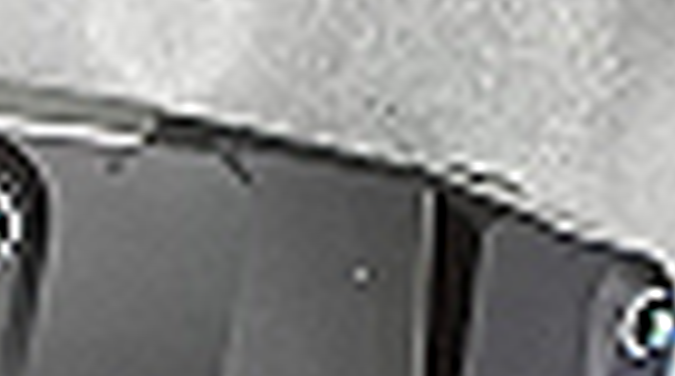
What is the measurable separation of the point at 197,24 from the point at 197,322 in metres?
0.370

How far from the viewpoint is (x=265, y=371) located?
0.588 m

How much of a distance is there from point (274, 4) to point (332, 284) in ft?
1.089

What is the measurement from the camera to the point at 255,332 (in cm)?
58.5

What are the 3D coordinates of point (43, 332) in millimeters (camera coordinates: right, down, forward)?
(-158, 79, 455)

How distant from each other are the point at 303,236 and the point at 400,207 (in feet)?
0.297

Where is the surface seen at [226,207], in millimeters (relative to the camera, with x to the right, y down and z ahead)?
(-67, 12, 521)

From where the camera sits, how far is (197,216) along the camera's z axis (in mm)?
510

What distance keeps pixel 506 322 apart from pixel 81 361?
329 millimetres

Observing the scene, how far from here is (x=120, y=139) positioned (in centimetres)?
48.1

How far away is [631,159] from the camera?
1183 mm

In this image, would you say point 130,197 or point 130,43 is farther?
point 130,43

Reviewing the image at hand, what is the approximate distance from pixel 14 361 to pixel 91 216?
3.44 inches

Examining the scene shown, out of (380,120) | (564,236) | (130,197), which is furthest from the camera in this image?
(380,120)

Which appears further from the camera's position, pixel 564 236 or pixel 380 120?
pixel 380 120

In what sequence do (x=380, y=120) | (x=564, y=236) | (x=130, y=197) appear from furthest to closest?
1. (x=380, y=120)
2. (x=564, y=236)
3. (x=130, y=197)

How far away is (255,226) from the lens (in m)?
0.589

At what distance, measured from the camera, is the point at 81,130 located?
0.467 meters

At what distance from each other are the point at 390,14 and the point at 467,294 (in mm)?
376

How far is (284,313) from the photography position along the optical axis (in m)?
0.600

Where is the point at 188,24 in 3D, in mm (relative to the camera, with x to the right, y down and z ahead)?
(-138, -151, 792)

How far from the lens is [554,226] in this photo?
2.296 feet
